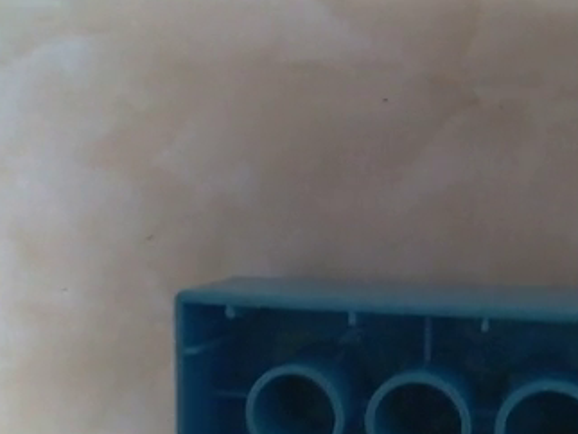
[INFO] measured depth of the point at (270,155): 11.4 cm
[INFO] far object the point at (474,113) vs the point at (33,241): the point at (33,241)
[INFO] depth of the point at (496,334): 10.0 cm
[INFO] the table near (376,27) distance from lens: 10.8 cm
[INFO] the blue brick near (433,431) depth from viewpoint: 9.9 cm
[INFO] Euclidean the blue brick near (433,431)–the point at (528,198): 3.7 cm
